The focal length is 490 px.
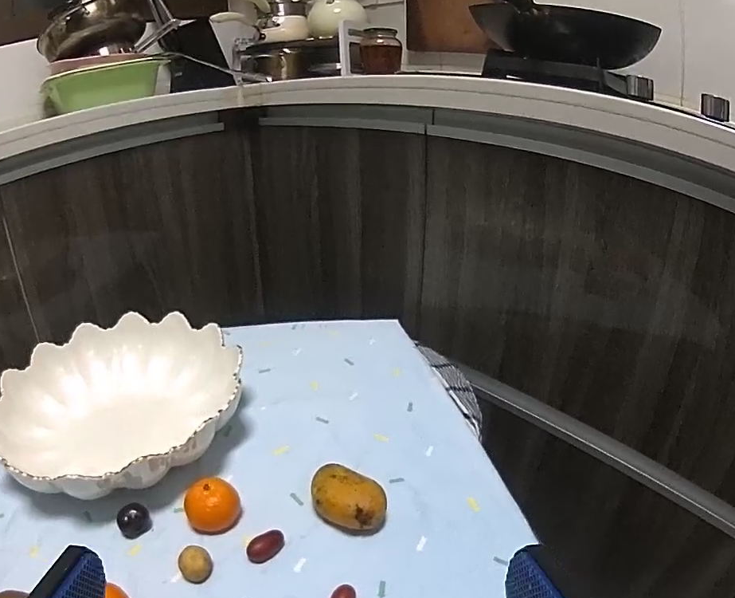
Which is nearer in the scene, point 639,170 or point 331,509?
point 331,509

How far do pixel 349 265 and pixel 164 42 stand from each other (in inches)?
32.03

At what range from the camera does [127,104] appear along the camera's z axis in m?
0.647

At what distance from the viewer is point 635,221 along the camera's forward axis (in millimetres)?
457

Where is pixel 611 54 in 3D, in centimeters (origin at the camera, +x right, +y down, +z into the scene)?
(36.5, -38.1, 60.5)

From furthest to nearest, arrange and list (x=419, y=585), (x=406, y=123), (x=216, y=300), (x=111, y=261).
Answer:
(x=216, y=300)
(x=111, y=261)
(x=406, y=123)
(x=419, y=585)

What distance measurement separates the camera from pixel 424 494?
0.396 meters

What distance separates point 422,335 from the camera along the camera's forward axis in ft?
2.347

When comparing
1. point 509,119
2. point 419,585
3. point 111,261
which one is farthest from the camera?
point 111,261

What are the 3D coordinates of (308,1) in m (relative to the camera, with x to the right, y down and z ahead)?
(-0.133, -0.865, 1.222)

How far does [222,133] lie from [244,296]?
0.323 meters

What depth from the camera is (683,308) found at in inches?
17.32

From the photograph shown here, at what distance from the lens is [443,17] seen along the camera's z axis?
1050mm

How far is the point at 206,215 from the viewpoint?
834 millimetres

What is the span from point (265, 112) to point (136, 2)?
0.522 m

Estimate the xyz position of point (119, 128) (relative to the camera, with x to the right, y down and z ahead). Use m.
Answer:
(-0.368, -0.284, 0.667)

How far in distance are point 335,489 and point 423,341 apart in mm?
383

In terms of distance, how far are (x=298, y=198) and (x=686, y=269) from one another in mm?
597

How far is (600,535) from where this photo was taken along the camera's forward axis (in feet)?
1.877

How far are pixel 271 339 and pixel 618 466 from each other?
1.587ft

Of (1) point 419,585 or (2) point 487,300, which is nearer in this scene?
(1) point 419,585

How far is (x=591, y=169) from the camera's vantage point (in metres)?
0.475

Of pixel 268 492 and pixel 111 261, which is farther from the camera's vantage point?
pixel 111 261
